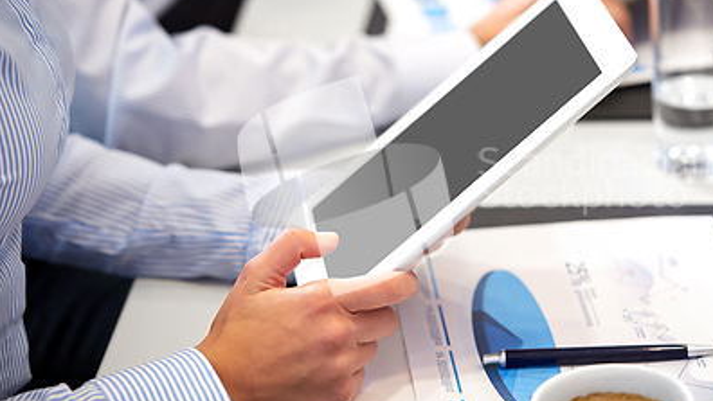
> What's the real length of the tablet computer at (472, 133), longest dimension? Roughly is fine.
About 230 millimetres
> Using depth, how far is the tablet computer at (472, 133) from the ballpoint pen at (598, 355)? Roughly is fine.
About 143 millimetres
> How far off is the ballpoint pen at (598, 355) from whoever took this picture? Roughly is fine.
About 684 millimetres
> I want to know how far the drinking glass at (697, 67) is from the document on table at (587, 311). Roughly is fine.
About 247 millimetres
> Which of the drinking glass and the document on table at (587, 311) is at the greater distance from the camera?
The drinking glass
